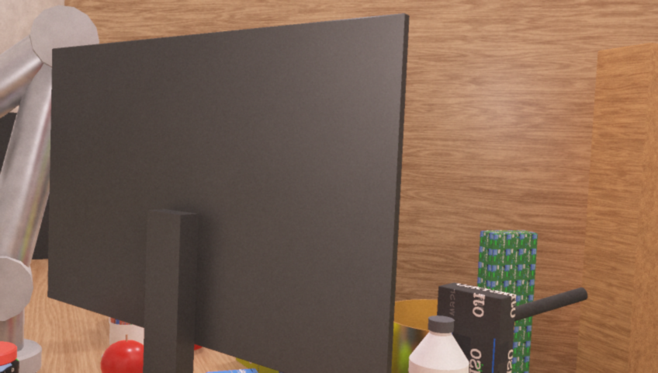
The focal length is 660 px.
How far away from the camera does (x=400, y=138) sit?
0.561m

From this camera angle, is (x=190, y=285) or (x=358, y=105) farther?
(x=190, y=285)

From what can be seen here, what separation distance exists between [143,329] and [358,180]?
2.327ft

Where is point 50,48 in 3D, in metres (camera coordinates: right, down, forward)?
(-0.398, -0.197, 0.938)

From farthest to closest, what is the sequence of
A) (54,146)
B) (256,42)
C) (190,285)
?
(54,146), (190,285), (256,42)

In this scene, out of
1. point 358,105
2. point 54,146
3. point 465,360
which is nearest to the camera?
point 358,105

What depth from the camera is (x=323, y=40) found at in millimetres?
604

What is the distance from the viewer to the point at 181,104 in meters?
0.724

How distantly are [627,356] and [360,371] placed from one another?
210.9 centimetres

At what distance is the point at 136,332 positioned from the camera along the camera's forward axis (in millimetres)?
1132

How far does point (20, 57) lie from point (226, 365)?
1.843 ft

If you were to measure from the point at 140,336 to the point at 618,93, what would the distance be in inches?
78.31

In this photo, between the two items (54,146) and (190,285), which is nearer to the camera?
(190,285)

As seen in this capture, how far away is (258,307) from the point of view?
66.1 centimetres

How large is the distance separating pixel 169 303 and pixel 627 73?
2.169 meters

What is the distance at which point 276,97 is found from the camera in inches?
25.19

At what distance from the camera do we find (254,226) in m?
0.662

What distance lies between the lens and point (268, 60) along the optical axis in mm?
646

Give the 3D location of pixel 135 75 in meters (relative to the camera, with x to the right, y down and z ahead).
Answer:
(-0.228, -0.130, 0.772)

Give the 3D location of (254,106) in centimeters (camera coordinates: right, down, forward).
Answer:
(-7.5, -8.0, 65.8)

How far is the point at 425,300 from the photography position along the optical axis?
3.541 feet

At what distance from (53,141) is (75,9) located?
20.5cm

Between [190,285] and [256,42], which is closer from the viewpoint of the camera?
[256,42]
